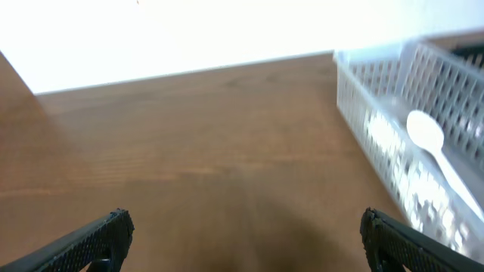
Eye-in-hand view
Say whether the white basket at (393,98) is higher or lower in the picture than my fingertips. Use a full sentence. The white basket at (393,98) is higher in the picture.
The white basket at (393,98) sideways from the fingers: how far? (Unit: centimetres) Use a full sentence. The side offset from the fingertips to the white basket at (393,98) works out to 24.4 centimetres to the right.
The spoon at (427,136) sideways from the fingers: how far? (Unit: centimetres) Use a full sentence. The side offset from the fingertips to the spoon at (427,136) works out to 23.4 centimetres to the right.
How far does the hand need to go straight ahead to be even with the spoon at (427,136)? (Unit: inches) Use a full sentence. Counting only the direction the gripper points, the spoon at (427,136) is ahead of the jaw tips by 8.2 inches.
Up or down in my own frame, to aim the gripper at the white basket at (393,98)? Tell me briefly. Move the gripper down.
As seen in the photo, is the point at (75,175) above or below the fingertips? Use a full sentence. The point at (75,175) appears above the fingertips in the photo.
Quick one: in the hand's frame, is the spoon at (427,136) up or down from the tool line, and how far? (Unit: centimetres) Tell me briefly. Go 6.4 centimetres down.
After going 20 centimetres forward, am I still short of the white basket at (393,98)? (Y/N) Y
